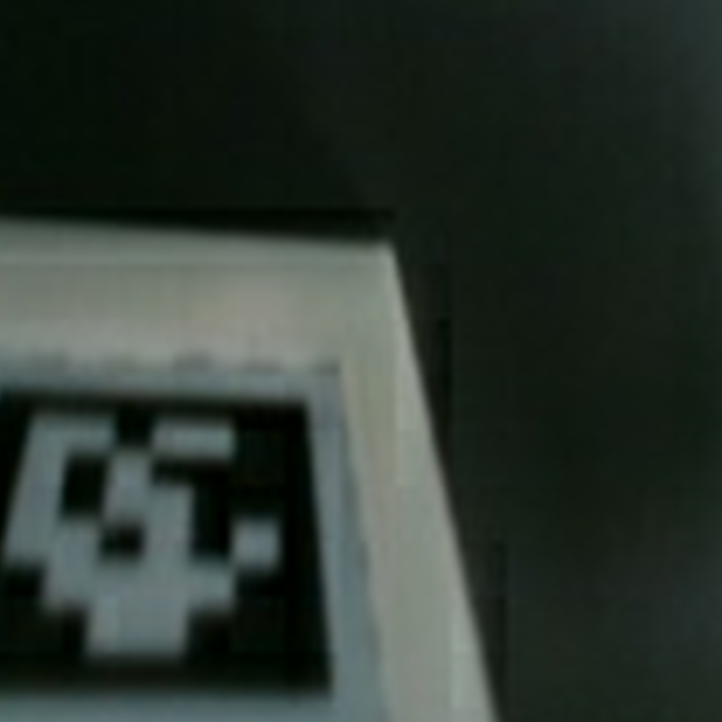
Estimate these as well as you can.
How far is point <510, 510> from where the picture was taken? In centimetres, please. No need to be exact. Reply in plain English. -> Point <510, 510> appears at a camera distance of 10 centimeters.
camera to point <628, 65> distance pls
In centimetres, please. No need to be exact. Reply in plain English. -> Point <628, 65> lies at roughly 9 centimeters from the camera.
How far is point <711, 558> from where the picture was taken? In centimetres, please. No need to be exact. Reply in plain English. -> Point <711, 558> appears at a camera distance of 10 centimeters.
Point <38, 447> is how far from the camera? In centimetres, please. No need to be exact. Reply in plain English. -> Relative to the camera, point <38, 447> sits at a depth of 7 centimeters.
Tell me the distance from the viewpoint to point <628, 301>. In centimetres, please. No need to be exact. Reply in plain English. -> Relative to the camera, point <628, 301> sits at a depth of 10 centimeters.
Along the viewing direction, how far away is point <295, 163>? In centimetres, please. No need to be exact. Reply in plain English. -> Point <295, 163> has a depth from the camera of 9 centimeters.
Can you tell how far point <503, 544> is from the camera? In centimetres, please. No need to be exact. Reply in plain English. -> As far as I can tell, point <503, 544> is 10 centimeters from the camera.
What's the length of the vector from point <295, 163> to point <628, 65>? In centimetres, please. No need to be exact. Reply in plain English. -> Point <295, 163> and point <628, 65> are 3 centimeters apart.
